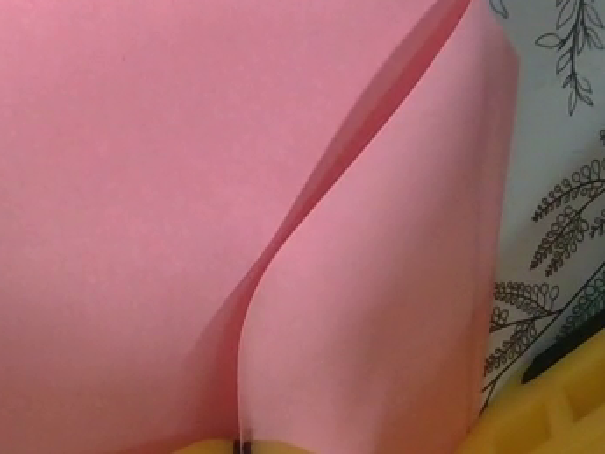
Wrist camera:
From this vantage point, how far off is the spot at (260,53)?
A. 46 mm
B. 89 mm
Answer: B
Tell me if the spot at (341,446) is beyond 60 mm from the camera.
A. No
B. Yes
Answer: B
How far is the spot at (405,272) away from the spot at (141,209)?
A. 41 mm
B. 73 mm
Answer: A
Which one's nearer, the spot at (141,209) or the spot at (537,176)?
A. the spot at (141,209)
B. the spot at (537,176)
Answer: A
Estimate the camera's range to the spot at (405,272).
A. 12 mm
B. 24 mm
C. 50 mm
D. 102 mm
Answer: D
